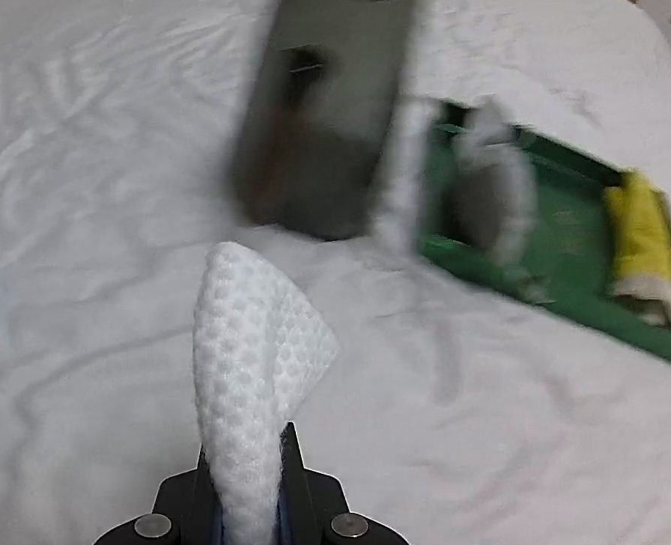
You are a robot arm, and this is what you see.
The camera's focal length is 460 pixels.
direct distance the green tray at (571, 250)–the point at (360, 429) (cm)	28.7
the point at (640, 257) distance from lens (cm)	37.3
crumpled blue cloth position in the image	Crumpled blue cloth not found
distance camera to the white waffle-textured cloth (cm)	10.1
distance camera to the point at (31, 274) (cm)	30.6
